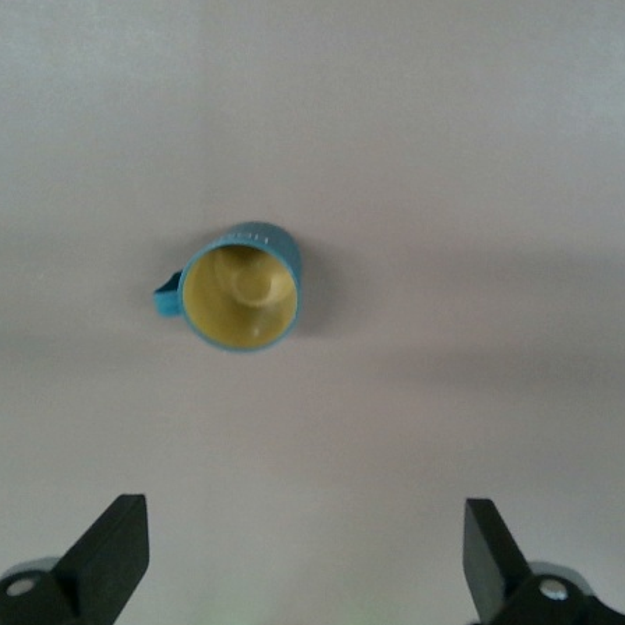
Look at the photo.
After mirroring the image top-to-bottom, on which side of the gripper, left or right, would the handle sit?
left
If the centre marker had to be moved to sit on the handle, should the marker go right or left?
left
